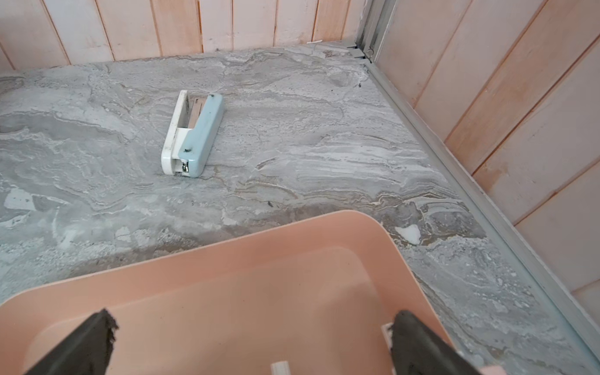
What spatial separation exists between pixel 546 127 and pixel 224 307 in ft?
1.090

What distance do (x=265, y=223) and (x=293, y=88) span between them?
19.6 centimetres

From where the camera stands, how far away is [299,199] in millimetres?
286

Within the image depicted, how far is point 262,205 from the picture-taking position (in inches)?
10.81

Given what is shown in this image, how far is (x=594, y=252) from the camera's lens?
30.8 centimetres

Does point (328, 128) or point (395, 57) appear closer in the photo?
point (328, 128)

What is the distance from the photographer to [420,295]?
0.677 ft

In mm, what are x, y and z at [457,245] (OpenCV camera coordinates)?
(132, 45, 284)

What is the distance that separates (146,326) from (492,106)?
0.395 metres

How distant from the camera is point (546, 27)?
0.296 metres

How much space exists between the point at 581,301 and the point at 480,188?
12.4 centimetres

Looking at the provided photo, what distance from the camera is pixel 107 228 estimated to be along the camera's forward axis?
0.235 meters

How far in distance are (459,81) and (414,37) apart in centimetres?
9.2

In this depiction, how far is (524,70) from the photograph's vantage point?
32.1 cm

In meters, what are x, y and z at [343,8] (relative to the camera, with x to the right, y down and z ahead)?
(0.065, -0.260, 0.450)

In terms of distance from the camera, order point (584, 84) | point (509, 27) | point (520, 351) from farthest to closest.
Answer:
point (509, 27)
point (584, 84)
point (520, 351)

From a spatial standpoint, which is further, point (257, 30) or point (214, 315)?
point (257, 30)

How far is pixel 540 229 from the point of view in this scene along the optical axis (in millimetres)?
343

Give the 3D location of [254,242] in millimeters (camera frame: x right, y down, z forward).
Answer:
(-35, 37, 214)

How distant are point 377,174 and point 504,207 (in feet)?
0.520

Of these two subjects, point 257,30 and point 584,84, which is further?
point 257,30

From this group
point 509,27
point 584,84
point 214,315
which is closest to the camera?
point 214,315

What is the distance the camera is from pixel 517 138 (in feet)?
1.122
